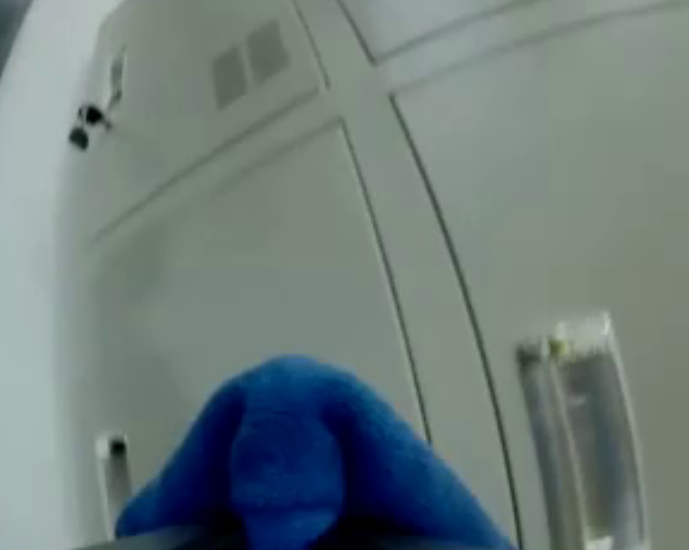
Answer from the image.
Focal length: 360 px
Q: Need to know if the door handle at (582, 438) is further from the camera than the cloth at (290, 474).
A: Yep
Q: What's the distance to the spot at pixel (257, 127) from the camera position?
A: About 23.8 cm
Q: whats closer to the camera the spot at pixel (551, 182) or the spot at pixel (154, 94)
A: The spot at pixel (551, 182)
